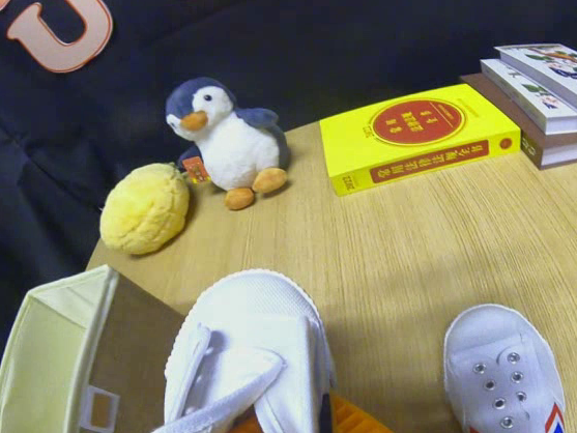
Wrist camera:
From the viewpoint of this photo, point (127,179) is 0.507 meters away.
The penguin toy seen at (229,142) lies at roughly 0.469 meters from the camera.
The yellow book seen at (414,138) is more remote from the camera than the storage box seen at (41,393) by 0.146 meters.
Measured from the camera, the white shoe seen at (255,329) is 0.141 meters away.
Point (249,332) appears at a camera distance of 0.141 meters.
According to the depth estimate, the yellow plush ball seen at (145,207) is 0.482 meters from the camera.
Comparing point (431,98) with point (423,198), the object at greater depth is point (431,98).
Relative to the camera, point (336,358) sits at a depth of 0.287 meters.
